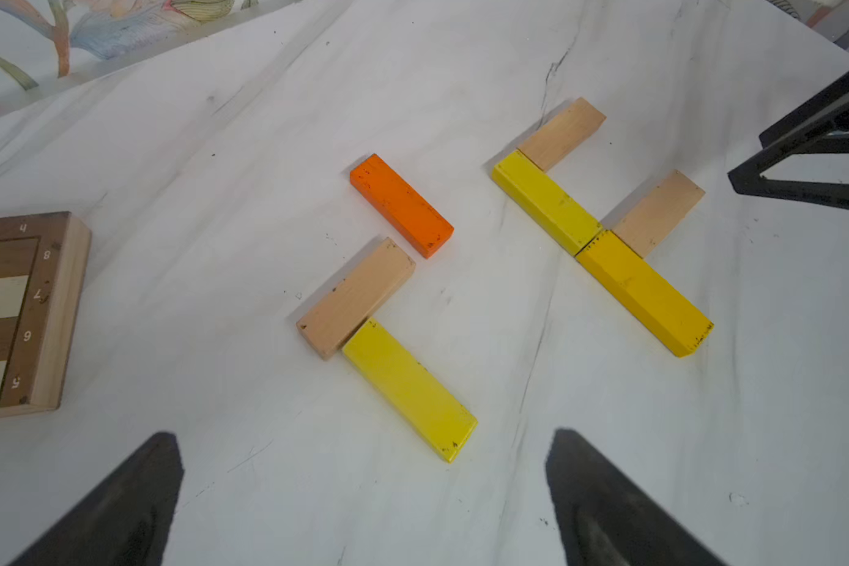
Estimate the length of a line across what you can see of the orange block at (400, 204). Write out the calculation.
True size: about 8.9 cm
Opposite edges: (360, 164), (441, 245)
Apparent size = sqrt((441 - 360)^2 + (245 - 164)^2) = 115 px
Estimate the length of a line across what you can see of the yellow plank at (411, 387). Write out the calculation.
True size: about 2.8 cm
Opposite edges: (394, 405), (428, 372)
Apparent size = sqrt((428 - 394)^2 + (405 - 372)^2) = 47 px
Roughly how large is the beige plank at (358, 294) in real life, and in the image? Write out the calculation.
True size: about 8.8 cm
Opposite edges: (310, 343), (403, 250)
Apparent size = sqrt((403 - 310)^2 + (343 - 250)^2) = 132 px
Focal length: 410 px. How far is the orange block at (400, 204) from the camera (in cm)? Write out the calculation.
Distance = focal length * true size / apparent size = 410 * 8.9 / 115 = 31.7 cm
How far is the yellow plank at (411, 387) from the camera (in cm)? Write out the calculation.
Distance = focal length * true size / apparent size = 410 * 2.8 / 47 = 24.4 cm
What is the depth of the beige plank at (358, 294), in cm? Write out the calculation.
Distance = focal length * true size / apparent size = 410 * 8.8 / 132 = 27.3 cm
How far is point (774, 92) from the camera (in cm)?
40.1
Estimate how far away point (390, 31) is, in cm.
42.8
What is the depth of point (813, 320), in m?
0.297
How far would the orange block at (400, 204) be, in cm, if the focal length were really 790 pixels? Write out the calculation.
Distance = focal length * true size / apparent size = 790 * 8.9 / 115 = 61.1 cm
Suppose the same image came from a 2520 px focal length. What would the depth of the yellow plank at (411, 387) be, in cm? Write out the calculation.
Distance = focal length * true size / apparent size = 2520 * 2.8 / 47 = 150.1 cm
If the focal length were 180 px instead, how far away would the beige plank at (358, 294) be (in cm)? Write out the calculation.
Distance = focal length * true size / apparent size = 180 * 8.8 / 132 = 12.0 cm
